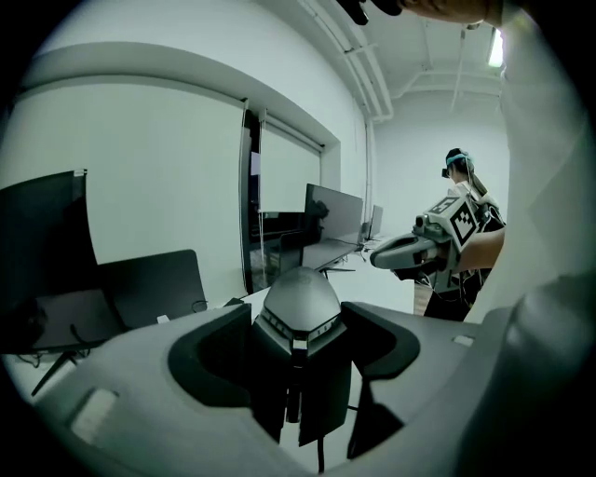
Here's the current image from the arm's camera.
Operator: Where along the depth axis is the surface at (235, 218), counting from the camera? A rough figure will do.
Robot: 68 centimetres
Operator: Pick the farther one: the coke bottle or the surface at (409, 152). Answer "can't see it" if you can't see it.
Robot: can't see it
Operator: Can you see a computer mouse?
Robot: yes
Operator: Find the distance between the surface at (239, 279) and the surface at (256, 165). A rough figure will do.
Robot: 70 centimetres
